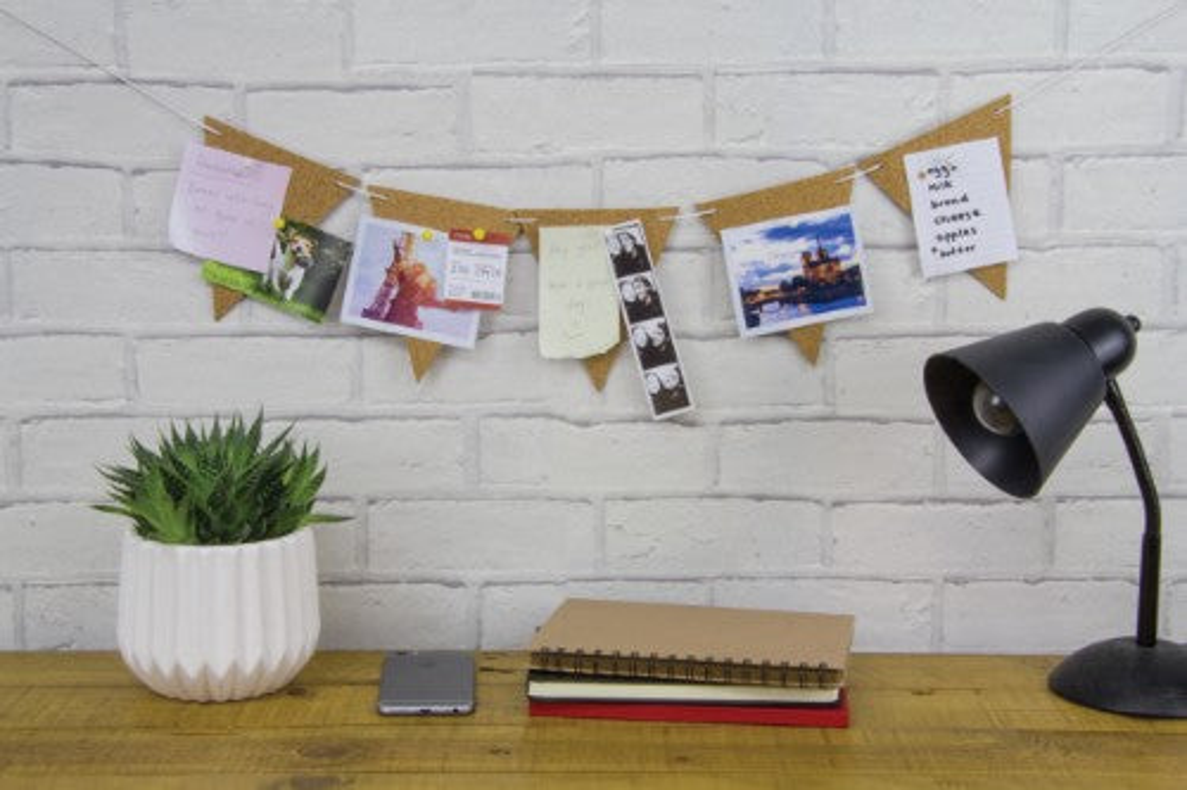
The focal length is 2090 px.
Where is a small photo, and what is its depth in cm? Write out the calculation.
Location: (796, 271)
Opposite edges: (732, 285), (862, 257)
Size in the image = sqrt((862 - 732)**2 + (285 - 257)**2) = 133 px
Actual size ~ 10.1 cm
Depth = focal length * actual size / size in the image = 2090 * 10.1 / 133 = 158.7 cm
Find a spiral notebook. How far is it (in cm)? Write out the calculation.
Location: (694, 644)
Opposite edges: (535, 636), (848, 651)
Size in the image = sqrt((848 - 535)**2 + (651 - 636)**2) = 313 px
Actual size ~ 22.0 cm
Depth = focal length * actual size / size in the image = 2090 * 22.0 / 313 = 146.9 cm
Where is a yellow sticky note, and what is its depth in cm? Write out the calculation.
Location: (575, 292)
Opposite edges: (570, 228), (580, 357)
Size in the image = sqrt((580 - 570)**2 + (357 - 228)**2) = 129 px
Actual size ~ 9.7 cm
Depth = focal length * actual size / size in the image = 2090 * 9.7 / 129 = 157.2 cm
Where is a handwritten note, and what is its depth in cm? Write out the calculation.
Location: (960, 207)
Opposite edges: (953, 145), (967, 269)
Size in the image = sqrt((967 - 953)**2 + (269 - 145)**2) = 125 px
Actual size ~ 9.4 cm
Depth = focal length * actual size / size in the image = 2090 * 9.4 / 125 = 157.2 cm
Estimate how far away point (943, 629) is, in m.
1.62
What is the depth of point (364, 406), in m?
1.60
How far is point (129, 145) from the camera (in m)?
1.58
